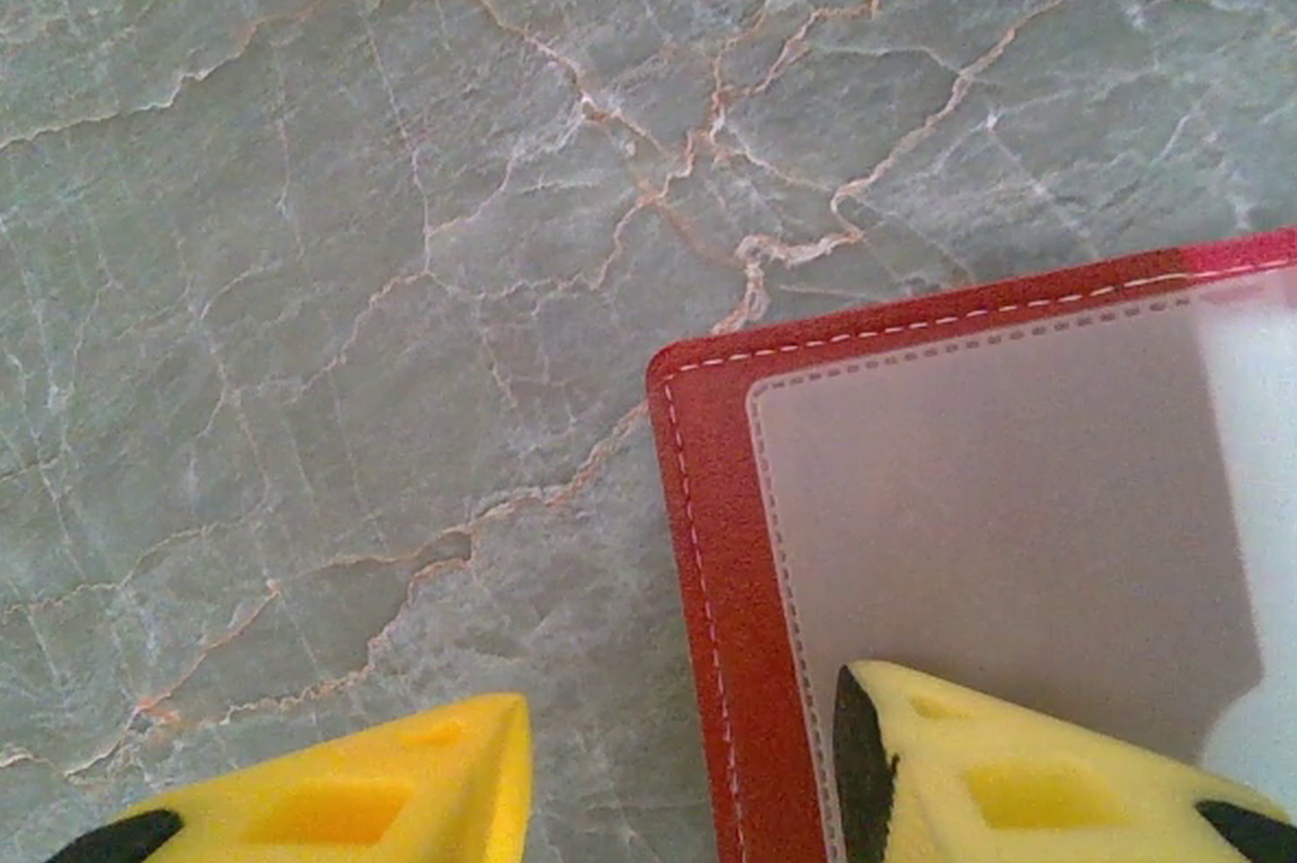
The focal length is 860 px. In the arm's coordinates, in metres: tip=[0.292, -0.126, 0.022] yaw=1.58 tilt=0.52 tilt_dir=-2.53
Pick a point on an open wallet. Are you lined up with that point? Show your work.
Open wallet: at (715, 585)
Going straight down, the gripper lands at: (710, 677)
Offset right in the image ≈ 0.000 m
Offset up in the image ≈ 0.011 m
Image right, in the arm's axes = (cos(yaw), sin(yaw)) = (cos(1.58), sin(1.58)) = (-0.009, 1.000)
Image up, in the arm's axes = (-sin(yaw), cos(yaw)) = (-1.000, -0.009)
Move = offset right × image right + offset up × image up = 0.000 × (-0.009, 1.000) + 0.011 × (-1.000, -0.009) = (-0.011, 0.000) m
Target = tip + move = (0.292, -0.126) + (-0.011, 0.000) = (0.281, -0.126) m
Length of the move = √((-0.011)² + 0.000²) = 0.011 m
Lined up (within 0.02 m)? 0.011 < 0.02, so yes
